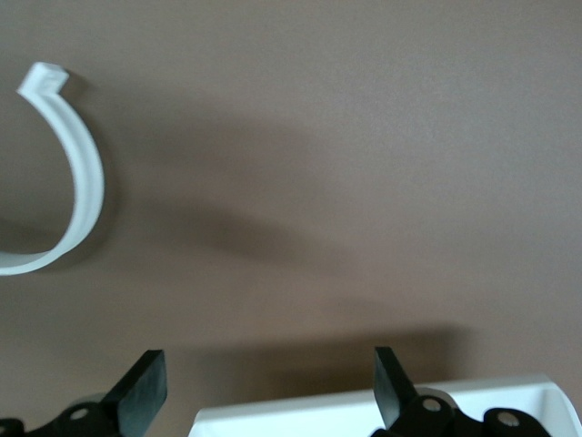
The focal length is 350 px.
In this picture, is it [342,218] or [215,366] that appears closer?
[342,218]

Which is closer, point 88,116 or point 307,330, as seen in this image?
point 88,116

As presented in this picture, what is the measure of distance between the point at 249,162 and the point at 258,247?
7.0 centimetres

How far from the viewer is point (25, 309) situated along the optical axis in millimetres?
308

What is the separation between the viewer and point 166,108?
260mm

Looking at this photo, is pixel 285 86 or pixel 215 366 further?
pixel 215 366

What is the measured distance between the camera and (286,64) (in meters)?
0.252

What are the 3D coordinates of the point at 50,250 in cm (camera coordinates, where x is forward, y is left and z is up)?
(27.4, 19.1, -2.2)

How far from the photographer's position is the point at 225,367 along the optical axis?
0.327m

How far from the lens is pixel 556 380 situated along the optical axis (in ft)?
1.095

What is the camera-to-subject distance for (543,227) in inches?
11.39

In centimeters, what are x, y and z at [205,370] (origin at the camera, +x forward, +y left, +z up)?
(32.8, 8.3, -13.9)

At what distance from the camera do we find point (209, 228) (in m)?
0.288

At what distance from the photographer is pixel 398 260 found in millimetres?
297

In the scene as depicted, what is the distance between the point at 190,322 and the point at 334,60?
24.6 cm

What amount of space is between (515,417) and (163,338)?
29.0 cm

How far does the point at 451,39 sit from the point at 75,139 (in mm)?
277

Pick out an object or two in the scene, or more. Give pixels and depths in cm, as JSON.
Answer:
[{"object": "white curved strip", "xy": [78, 191], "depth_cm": 25.6}]
